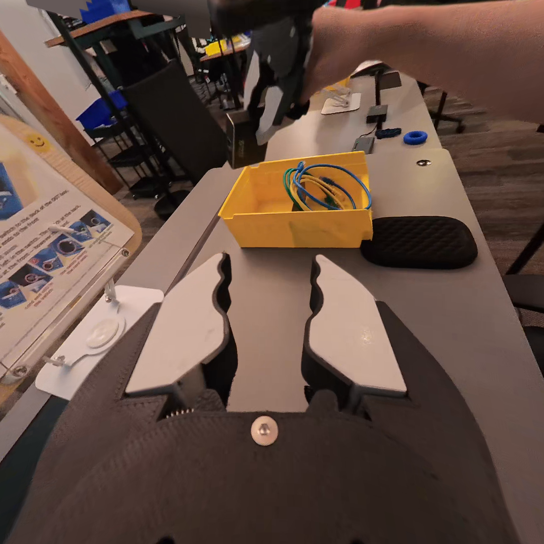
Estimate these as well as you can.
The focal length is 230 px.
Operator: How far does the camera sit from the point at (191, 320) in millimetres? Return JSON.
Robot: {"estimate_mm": 83}
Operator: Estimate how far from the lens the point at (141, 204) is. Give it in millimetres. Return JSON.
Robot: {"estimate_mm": 2391}
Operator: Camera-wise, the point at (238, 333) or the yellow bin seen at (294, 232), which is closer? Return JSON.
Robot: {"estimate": "point at (238, 333)"}
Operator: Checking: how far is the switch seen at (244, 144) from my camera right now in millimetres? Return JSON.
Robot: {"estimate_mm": 349}
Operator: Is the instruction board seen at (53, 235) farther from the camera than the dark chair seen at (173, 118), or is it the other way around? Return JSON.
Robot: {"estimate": "dark chair"}
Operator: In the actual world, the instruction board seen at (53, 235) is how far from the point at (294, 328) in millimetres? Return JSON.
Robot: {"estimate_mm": 376}
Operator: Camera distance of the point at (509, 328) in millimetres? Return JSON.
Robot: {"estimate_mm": 314}
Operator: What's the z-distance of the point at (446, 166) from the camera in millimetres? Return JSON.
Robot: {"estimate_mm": 570}
